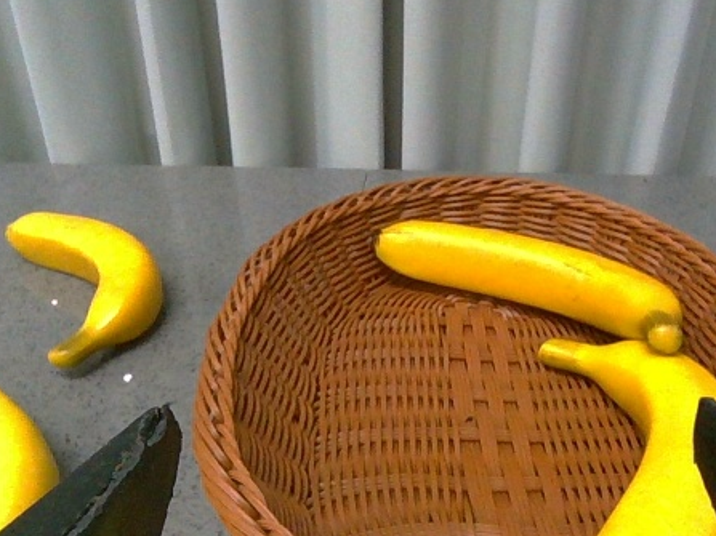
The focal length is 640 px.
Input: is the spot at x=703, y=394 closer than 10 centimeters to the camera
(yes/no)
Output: no
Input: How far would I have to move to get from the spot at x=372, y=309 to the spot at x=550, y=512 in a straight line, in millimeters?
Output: 167 millimeters
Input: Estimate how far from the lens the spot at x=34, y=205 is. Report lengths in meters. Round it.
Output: 0.57 meters
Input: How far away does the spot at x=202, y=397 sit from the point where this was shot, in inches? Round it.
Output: 9 inches
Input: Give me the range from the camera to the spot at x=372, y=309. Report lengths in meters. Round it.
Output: 0.39 meters
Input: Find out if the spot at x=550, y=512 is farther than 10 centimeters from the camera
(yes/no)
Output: yes
